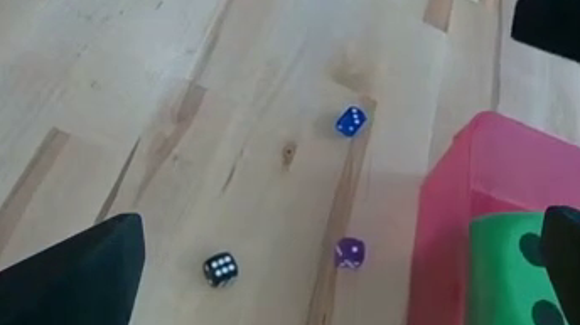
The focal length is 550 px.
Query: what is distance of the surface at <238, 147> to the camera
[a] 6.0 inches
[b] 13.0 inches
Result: [b]
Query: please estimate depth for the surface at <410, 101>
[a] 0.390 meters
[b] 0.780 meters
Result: [a]
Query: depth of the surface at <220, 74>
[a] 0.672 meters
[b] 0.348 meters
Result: [b]
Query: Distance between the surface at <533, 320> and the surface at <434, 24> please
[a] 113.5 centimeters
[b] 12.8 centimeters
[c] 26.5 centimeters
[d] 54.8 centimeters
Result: [c]
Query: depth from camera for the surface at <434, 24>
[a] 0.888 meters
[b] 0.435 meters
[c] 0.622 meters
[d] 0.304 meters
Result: [b]
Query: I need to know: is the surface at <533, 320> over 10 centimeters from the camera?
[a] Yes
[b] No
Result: [a]
